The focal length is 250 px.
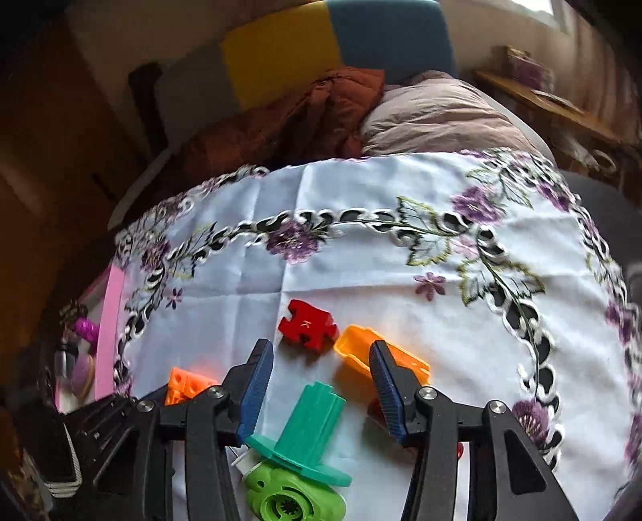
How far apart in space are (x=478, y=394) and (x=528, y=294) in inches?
4.12

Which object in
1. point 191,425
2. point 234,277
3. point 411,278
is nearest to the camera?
point 191,425

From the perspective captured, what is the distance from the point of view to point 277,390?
0.575ft

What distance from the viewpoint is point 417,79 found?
513 millimetres

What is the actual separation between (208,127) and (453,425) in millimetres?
908

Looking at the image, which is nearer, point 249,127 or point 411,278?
point 411,278

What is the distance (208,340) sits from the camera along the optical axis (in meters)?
0.213

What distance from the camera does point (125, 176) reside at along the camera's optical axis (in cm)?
97.8

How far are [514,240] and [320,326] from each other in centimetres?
21.3

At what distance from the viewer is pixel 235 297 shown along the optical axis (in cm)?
23.3

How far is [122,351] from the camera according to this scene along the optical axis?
0.231m

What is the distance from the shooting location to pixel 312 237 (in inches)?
9.98

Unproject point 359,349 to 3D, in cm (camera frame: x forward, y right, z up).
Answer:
(16.2, 2.7, -4.7)

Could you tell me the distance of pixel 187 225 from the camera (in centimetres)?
33.0

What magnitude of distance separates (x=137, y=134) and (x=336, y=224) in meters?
1.528

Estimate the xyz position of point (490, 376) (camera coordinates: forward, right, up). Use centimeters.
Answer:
(14.1, 12.7, -7.1)

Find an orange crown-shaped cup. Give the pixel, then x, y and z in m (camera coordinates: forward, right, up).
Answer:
[353,348], at (0.165, 0.023, -0.047)

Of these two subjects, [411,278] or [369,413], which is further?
[411,278]
